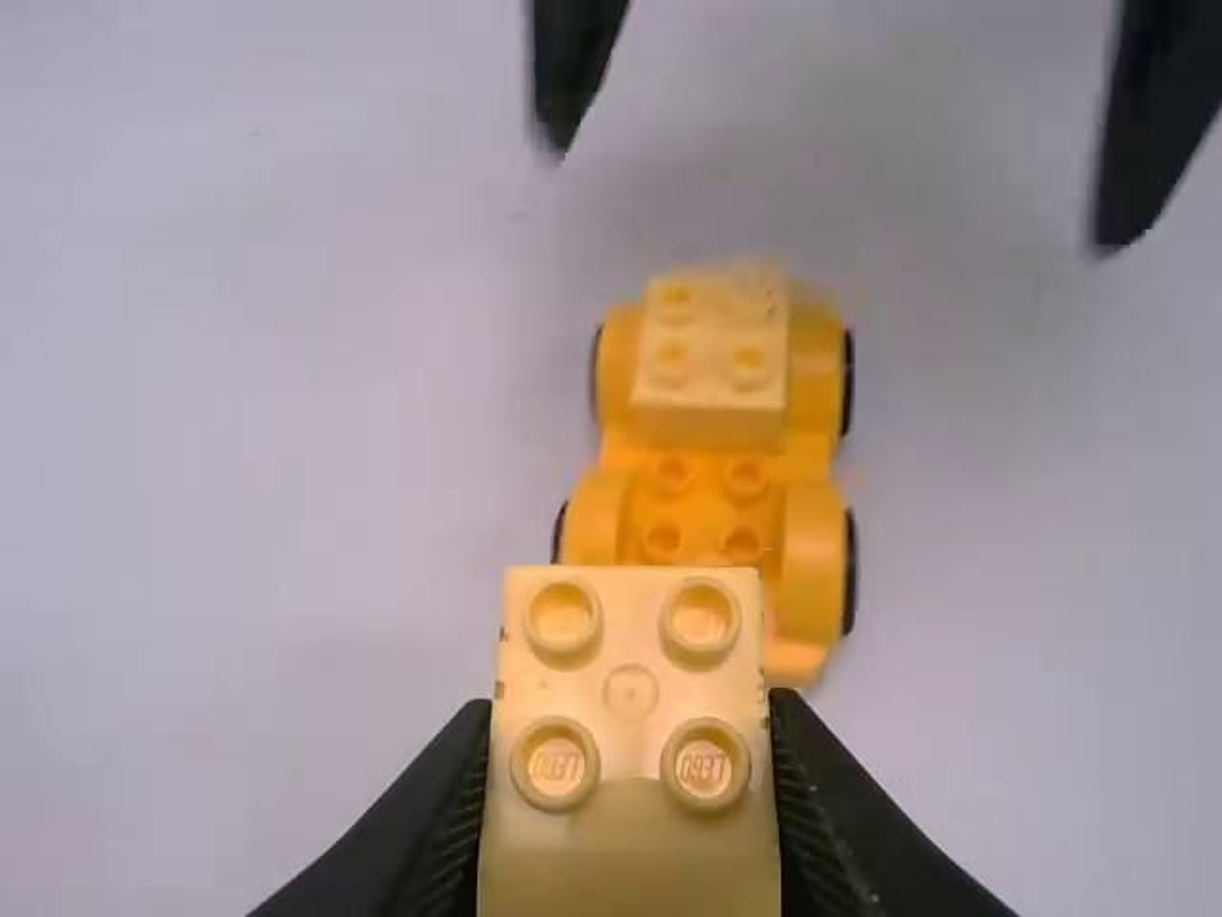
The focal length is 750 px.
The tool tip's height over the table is 6.7 centimetres.
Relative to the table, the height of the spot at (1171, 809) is 0.0 centimetres.
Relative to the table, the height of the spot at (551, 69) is 9.3 centimetres.
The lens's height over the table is 16.5 centimetres.
